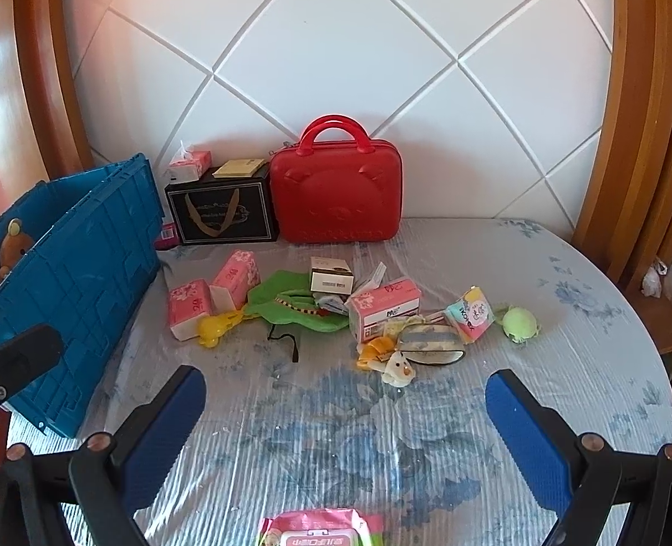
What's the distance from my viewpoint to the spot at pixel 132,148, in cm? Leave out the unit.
82.8

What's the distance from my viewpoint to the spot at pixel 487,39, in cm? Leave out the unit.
61.4

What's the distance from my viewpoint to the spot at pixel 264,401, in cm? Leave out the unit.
51.6

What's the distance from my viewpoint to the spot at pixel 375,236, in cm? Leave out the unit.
80.7

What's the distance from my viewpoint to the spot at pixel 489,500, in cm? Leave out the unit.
35.6

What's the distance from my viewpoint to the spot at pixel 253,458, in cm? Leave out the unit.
43.8

